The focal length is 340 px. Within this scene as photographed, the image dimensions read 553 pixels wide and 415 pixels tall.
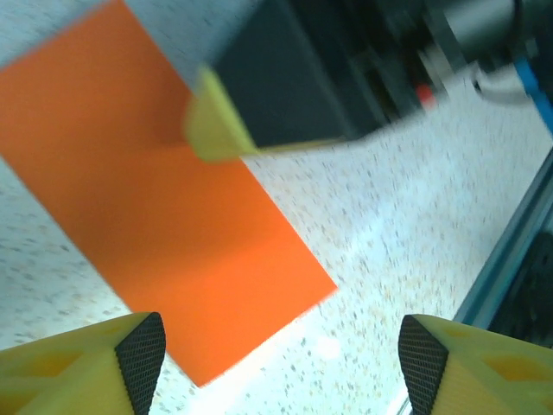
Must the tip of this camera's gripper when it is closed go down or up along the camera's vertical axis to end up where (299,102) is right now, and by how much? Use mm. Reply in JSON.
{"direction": "up", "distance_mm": 70}

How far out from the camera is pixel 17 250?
0.166m

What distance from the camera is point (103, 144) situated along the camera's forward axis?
0.607 ft

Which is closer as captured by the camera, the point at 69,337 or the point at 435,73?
the point at 69,337

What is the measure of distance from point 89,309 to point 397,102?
0.177m

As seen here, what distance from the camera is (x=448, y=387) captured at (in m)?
0.068

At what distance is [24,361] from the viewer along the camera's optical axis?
64 mm

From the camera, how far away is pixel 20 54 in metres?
0.184

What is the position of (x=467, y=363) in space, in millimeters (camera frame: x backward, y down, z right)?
(-63, 30, 36)

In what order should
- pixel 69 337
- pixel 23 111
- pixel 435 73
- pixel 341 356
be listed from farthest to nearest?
pixel 341 356 → pixel 23 111 → pixel 435 73 → pixel 69 337

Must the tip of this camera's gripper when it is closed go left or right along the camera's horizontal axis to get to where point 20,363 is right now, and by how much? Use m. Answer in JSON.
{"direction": "left", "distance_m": 0.050}

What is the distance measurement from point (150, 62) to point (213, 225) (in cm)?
10.1

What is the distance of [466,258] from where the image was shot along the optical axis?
0.331m

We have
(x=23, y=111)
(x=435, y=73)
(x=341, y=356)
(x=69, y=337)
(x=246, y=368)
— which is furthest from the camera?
(x=341, y=356)

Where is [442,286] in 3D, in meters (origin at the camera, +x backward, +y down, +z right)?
(-0.306, 0.073, 0.153)

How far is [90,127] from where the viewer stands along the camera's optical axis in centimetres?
18.4

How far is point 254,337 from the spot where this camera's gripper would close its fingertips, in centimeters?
12.0

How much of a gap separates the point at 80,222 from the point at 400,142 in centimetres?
27.2

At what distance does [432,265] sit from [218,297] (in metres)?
0.207

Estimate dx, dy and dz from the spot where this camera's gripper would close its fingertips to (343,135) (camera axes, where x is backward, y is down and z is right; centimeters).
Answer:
(-2.0, -5.8, 2.1)

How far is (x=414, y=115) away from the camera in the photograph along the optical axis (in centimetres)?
11.8

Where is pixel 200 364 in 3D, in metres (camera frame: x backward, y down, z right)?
(-0.193, 0.091, -0.044)

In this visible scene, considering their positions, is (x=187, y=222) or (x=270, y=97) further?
(x=187, y=222)

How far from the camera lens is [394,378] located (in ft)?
0.852

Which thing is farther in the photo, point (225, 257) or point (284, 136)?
point (225, 257)

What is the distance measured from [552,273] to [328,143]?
394 mm

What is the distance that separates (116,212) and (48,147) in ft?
0.159
